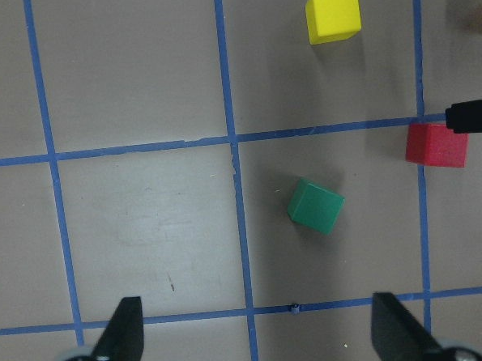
In the pointing direction, the distance still to close between the jaws and the red block is 28 cm.
From the hand camera's perspective, the red block is offset from the gripper centerline by 5 cm up.
The left/right displacement of the red block relative to the tool tip is 23 cm right.
